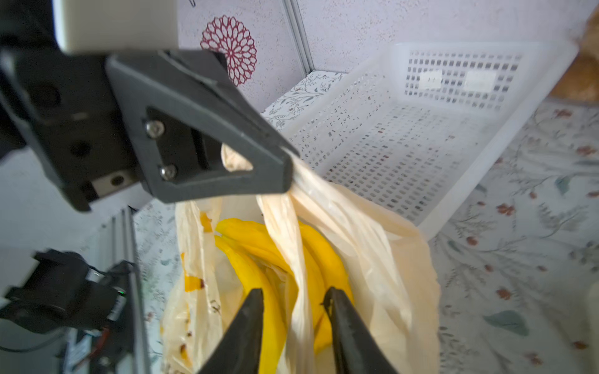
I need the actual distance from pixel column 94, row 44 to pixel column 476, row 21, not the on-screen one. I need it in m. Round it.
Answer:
The Euclidean distance from pixel column 94, row 44 to pixel column 476, row 21 measures 0.56 m.
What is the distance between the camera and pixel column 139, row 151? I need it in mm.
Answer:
Looking through the camera, pixel column 139, row 151 is about 101 mm away.
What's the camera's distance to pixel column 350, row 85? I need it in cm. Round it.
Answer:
From where the picture was taken, pixel column 350, row 85 is about 39 cm away.
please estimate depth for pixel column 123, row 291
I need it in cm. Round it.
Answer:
In camera coordinates, pixel column 123, row 291 has a depth of 39 cm.
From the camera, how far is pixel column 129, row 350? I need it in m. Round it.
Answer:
From the lens, pixel column 129, row 350 is about 0.33 m away.
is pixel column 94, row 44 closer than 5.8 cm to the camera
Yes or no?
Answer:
no
